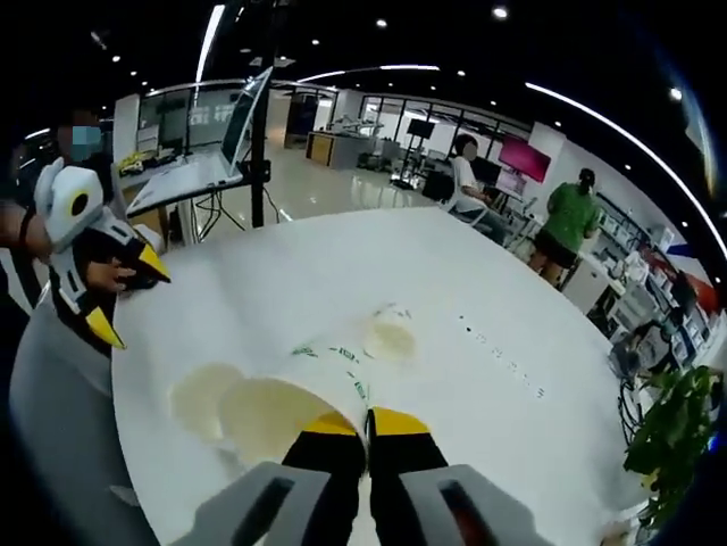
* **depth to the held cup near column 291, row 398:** 9 centimeters
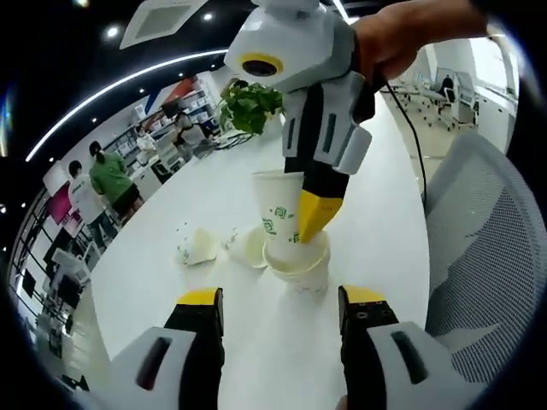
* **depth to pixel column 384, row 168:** 40 centimeters
